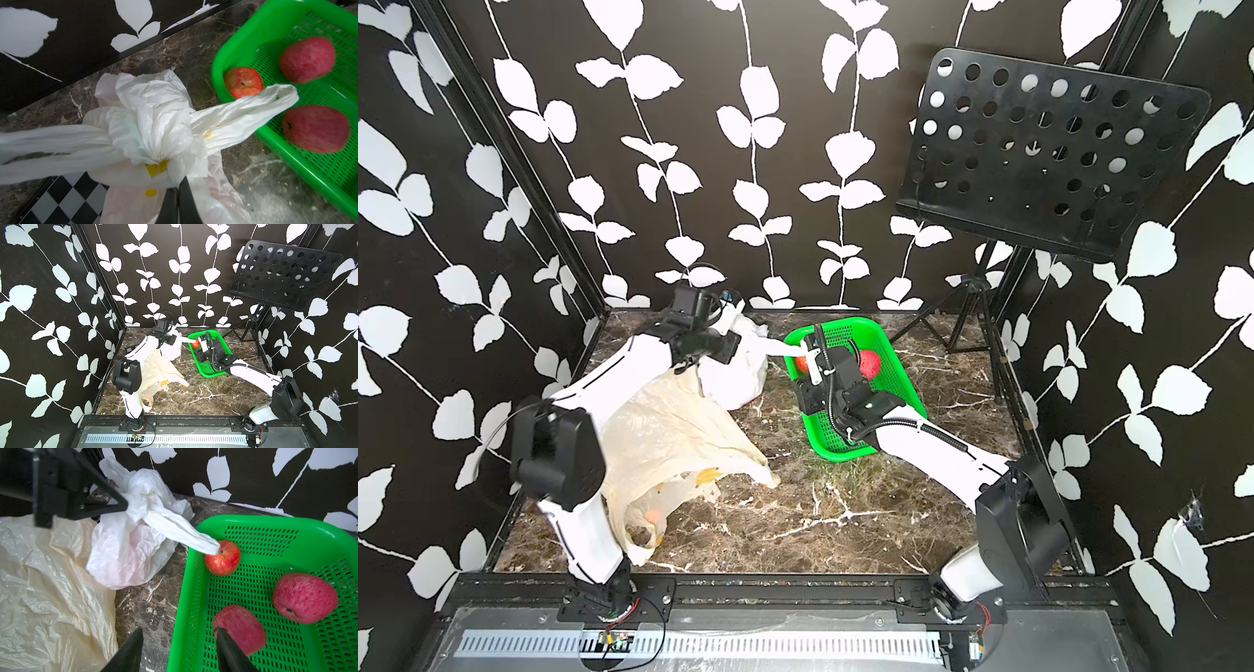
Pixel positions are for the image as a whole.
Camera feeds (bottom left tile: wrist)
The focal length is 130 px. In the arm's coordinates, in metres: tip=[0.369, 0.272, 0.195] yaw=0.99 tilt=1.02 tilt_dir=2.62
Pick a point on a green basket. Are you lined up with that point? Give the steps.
Green basket: pixel (271, 520)
Spot straight below the gripper: (188, 641)
Gap right in the picture ≈ 0.165 m
Gap up in the picture ≈ 0.182 m
Picture right, in the arm's axes = (cos(yaw), sin(yaw)) = (cos(0.99), sin(0.99)) = (0.549, 0.836)
Picture up, in the arm's axes = (-sin(yaw), cos(yaw)) = (-0.836, 0.549)
Move = gap right × picture right + gap up × picture up = 0.165 × (0.549, 0.836) + 0.182 × (-0.836, 0.549) = (-0.062, 0.238) m
Goal = tip + move = (0.369, 0.272) + (-0.062, 0.238) = (0.307, 0.510) m
Distance to move = √((-0.062)² + 0.238²) = 0.246 m
Lined up (within 0.02 m)? 0.246 ≥ 0.02, so no
